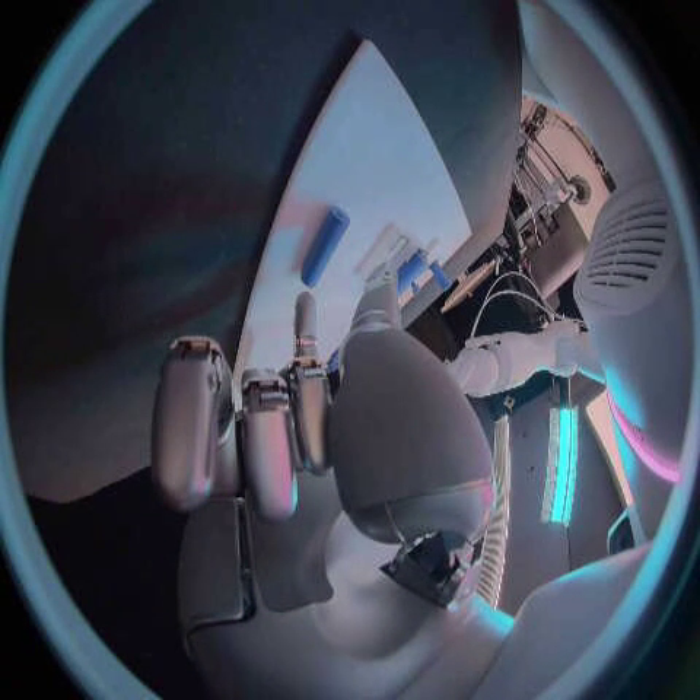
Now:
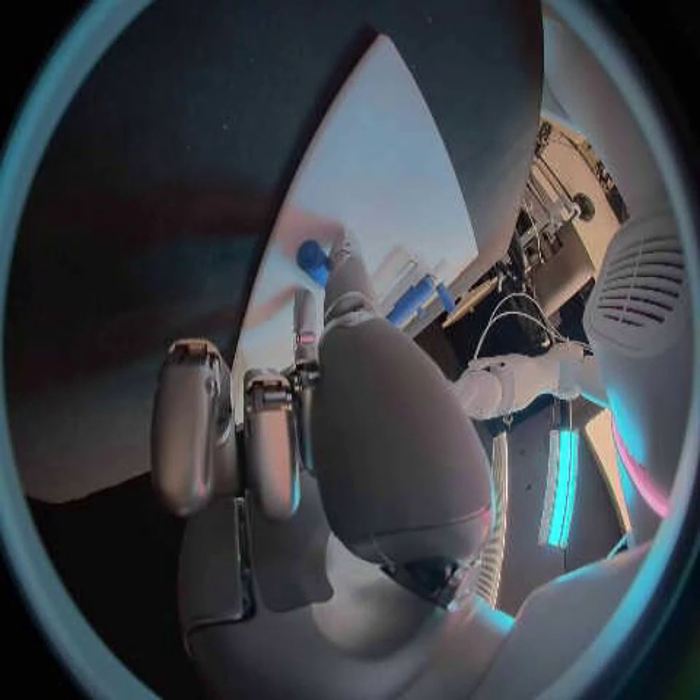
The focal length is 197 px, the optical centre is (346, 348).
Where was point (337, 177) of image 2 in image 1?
[333, 166]
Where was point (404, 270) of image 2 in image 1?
[396, 246]
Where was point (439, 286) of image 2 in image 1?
[433, 264]
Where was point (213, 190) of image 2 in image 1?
[228, 181]
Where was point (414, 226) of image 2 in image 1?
[405, 208]
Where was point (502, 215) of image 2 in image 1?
[492, 194]
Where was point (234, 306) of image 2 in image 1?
[243, 286]
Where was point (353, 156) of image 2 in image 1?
[346, 148]
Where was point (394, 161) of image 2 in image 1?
[383, 150]
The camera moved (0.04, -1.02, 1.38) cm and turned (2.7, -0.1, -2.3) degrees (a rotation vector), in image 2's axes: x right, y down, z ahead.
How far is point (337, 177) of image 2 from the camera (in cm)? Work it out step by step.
Match in image 1: (333, 166)
Lens distortion: too large to triangulate
Depth: about 7.9 cm
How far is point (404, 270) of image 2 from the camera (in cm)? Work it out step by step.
Match in image 1: (396, 246)
Lens distortion: too large to triangulate
Depth: about 16.4 cm
